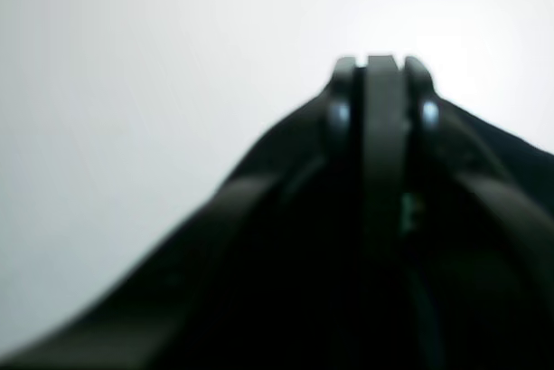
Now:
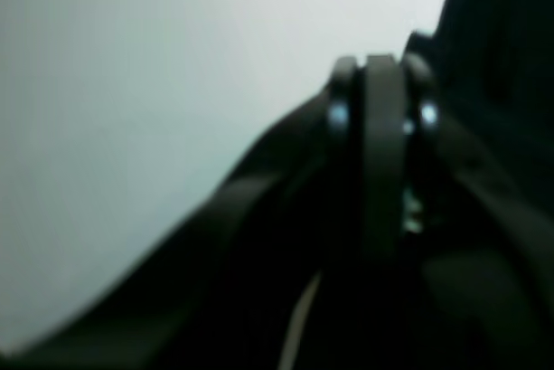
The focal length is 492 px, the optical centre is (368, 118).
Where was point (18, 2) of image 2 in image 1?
out of view
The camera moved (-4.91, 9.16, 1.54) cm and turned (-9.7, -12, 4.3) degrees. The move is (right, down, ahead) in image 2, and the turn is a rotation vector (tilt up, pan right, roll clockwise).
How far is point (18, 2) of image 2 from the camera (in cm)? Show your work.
Same point in image 1: out of view, so can't triangulate
Depth by eye ≈ 21.0 cm
